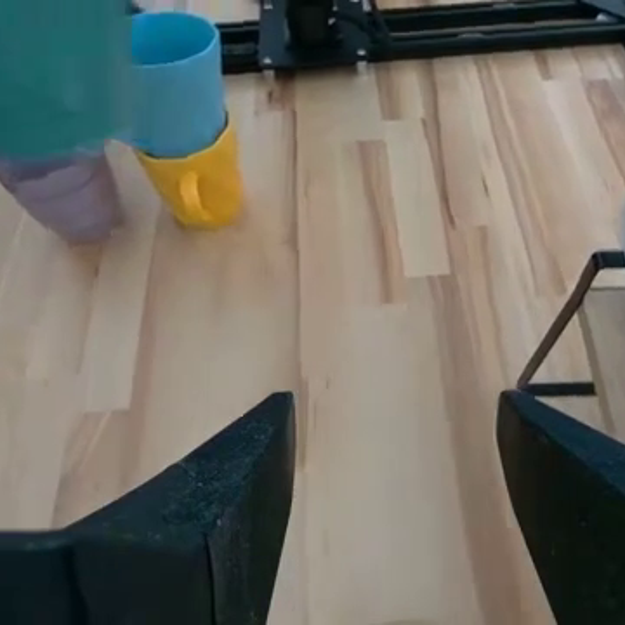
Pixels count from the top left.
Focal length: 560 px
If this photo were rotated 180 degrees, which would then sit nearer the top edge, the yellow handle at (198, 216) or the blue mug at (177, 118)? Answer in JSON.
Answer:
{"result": "the yellow handle"}
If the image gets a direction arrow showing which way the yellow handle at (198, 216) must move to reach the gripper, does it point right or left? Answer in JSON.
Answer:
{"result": "right"}
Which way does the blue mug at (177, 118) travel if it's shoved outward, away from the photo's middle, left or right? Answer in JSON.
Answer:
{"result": "left"}
